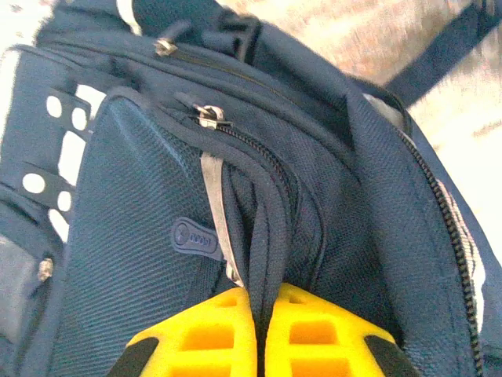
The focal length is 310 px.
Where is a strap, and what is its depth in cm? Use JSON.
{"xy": [476, 21], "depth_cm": 20.2}
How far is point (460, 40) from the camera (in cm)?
20.5
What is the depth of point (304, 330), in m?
0.07
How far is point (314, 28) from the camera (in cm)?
24.5
